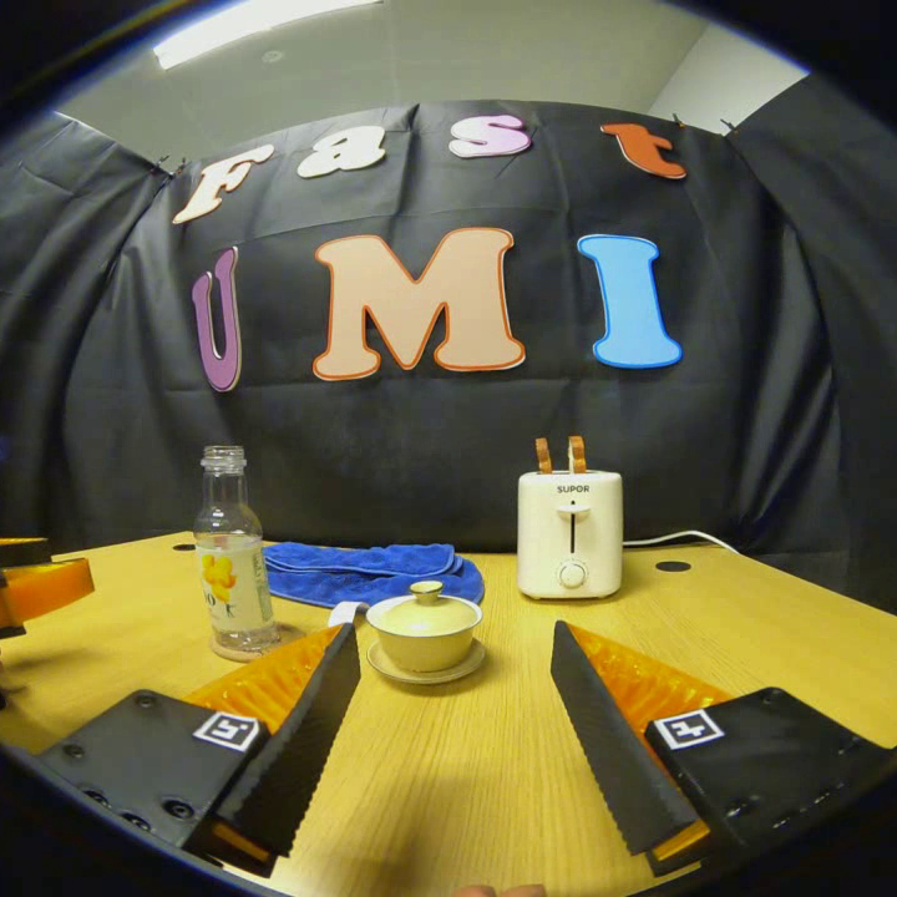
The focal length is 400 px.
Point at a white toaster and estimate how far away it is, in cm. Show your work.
Pixel: (571, 536)
Opposite edges: (517, 519), (623, 519)
Apparent size = 623 - 517 = 106 px
True size: about 12.9 cm
Depth = focal length * true size / apparent size = 400 * 12.9 / 106 = 48.7 cm
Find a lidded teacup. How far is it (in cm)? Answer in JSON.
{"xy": [425, 627], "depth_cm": 26.6}
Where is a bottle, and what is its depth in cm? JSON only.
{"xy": [234, 561], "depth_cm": 27.9}
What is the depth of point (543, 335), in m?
0.663
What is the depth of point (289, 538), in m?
0.763
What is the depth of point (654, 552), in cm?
64.5
